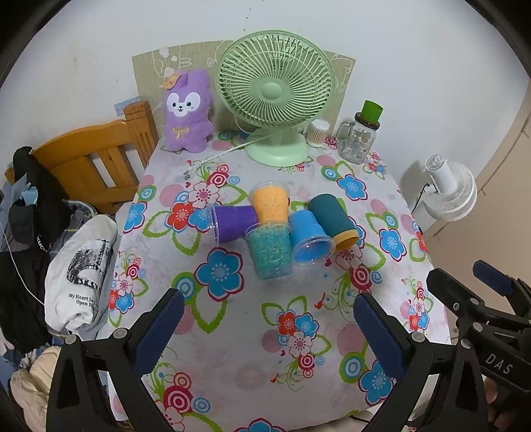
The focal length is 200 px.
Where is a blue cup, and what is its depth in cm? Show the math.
Position in the image: (305, 228)
Edge pixels: (309, 211), (314, 263)
Size in the image = √((314 − 309)² + (263 − 211)²) = 52 px
Actual size ≈ 9.5 cm
Distance from the camera = focal length × actual size / size in the image = 200 × 9.5 / 52 = 36.5 cm
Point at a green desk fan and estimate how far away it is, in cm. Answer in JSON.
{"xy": [275, 80], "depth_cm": 26.9}
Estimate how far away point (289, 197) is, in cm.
44.1
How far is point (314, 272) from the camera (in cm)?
35.6
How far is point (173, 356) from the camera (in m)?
0.254
